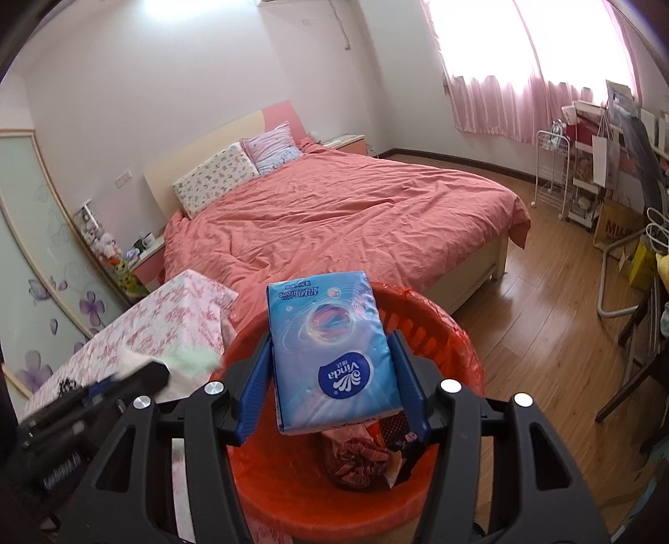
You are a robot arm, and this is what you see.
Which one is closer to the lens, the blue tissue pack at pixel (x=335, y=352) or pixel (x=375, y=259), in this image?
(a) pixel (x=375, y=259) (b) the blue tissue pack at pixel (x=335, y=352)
b
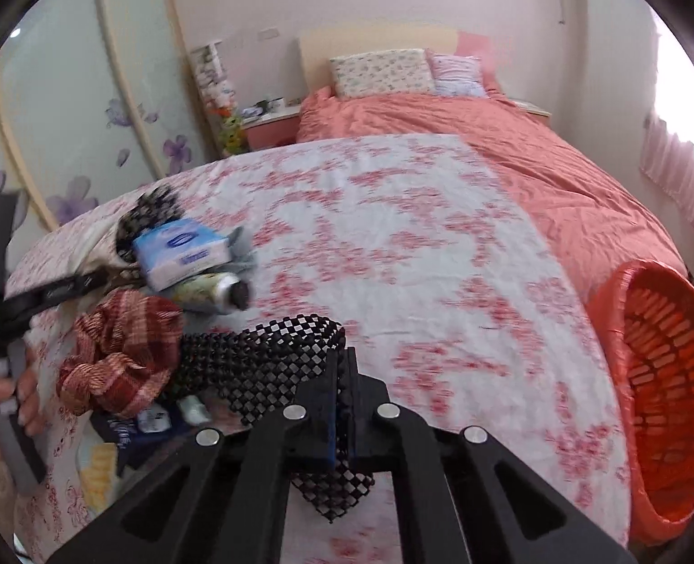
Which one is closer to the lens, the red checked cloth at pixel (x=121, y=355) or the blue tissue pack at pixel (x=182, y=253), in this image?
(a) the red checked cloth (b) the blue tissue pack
a
